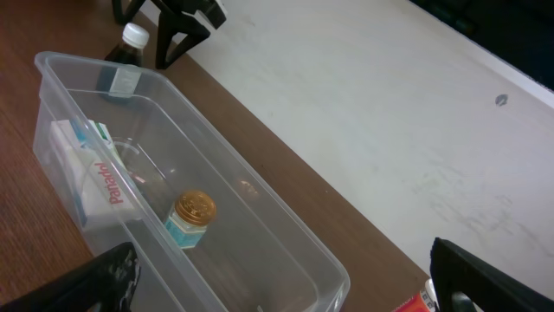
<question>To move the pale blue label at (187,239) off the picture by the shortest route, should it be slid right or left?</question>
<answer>Left.</answer>
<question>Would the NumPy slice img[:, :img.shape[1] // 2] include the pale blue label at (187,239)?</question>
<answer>Yes.</answer>
